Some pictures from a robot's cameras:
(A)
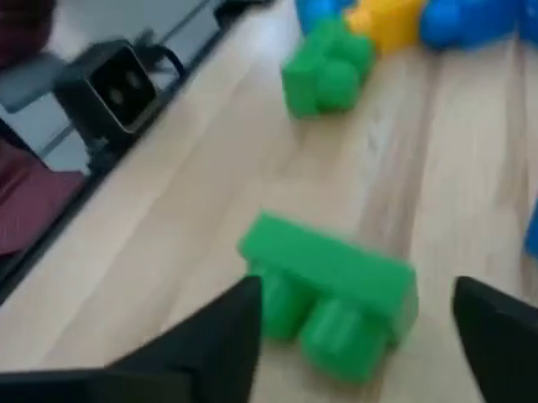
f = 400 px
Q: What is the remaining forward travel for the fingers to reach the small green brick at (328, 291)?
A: 0.022 m
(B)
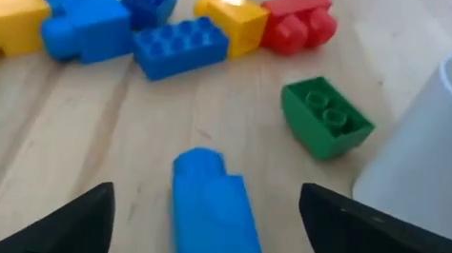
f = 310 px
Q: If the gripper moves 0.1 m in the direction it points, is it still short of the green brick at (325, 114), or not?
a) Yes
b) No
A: b)
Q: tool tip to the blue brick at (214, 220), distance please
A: 0.020 m
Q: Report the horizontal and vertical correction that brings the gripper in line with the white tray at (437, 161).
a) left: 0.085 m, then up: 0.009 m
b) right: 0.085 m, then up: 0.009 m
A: b)
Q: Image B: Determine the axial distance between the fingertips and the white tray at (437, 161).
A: 0.009 m
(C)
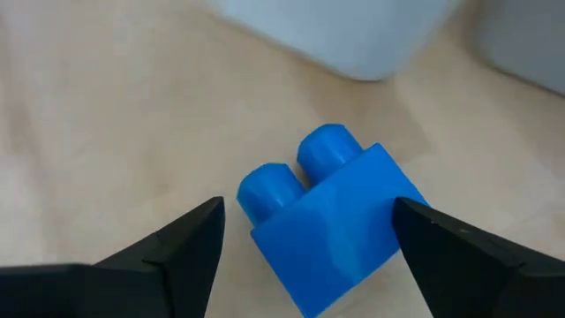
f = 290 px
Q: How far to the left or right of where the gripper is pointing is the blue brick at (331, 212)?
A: right: 0.007 m
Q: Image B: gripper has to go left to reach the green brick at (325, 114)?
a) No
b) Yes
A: a)
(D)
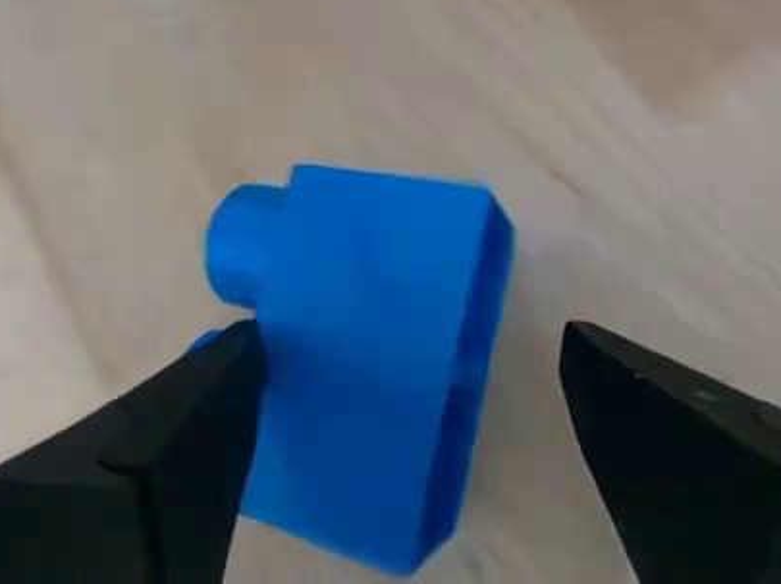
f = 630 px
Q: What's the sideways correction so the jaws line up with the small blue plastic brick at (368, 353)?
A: left: 0.008 m
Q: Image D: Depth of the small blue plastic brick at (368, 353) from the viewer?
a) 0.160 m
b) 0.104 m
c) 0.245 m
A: b)
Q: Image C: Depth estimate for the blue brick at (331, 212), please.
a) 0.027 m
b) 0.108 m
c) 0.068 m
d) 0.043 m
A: b)
